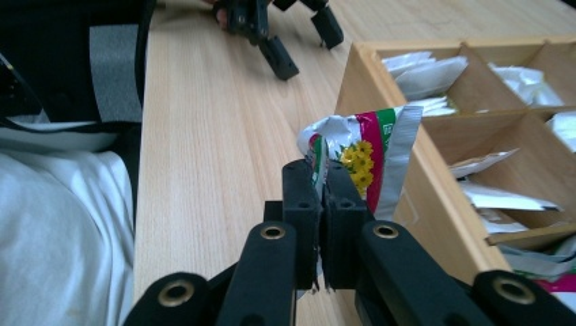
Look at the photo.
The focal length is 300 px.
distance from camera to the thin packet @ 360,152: 114 mm
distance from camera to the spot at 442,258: 131 mm
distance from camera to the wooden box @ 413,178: 147 mm
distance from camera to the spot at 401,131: 110 mm
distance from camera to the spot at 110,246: 210 mm
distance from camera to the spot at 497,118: 168 mm
